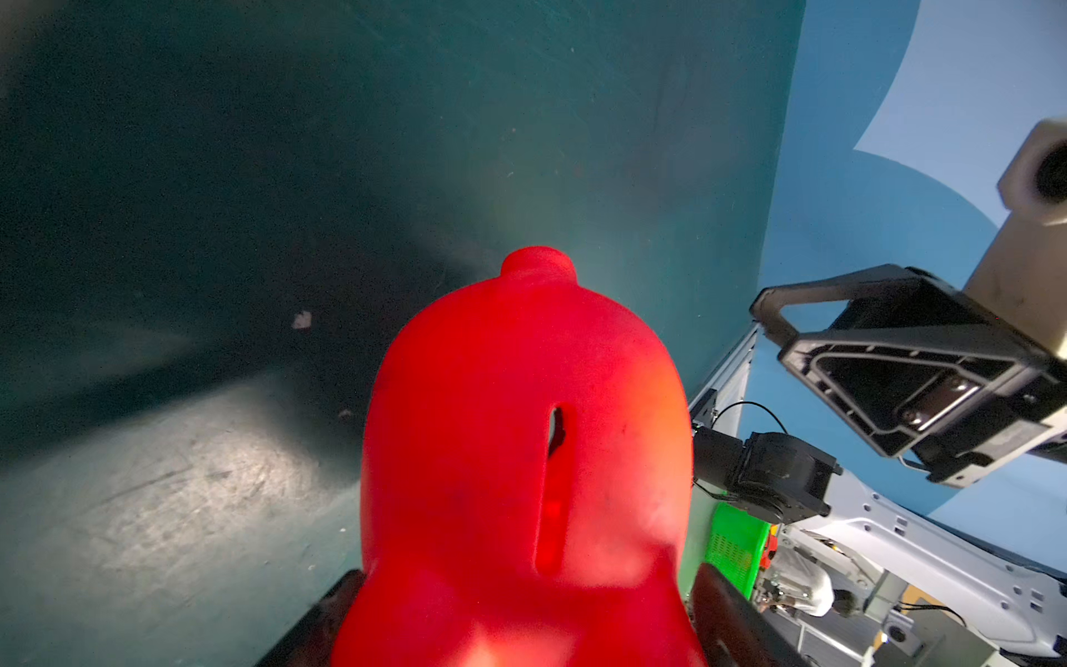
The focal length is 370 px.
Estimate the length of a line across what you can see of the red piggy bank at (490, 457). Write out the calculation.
True size ≈ 7.5 cm
Edge pixels: (363, 457), (691, 457)
Size in the image = 691 − 363 = 328 px
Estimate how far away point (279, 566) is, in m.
0.148
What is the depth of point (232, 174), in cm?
10.8
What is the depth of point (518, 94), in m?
0.173
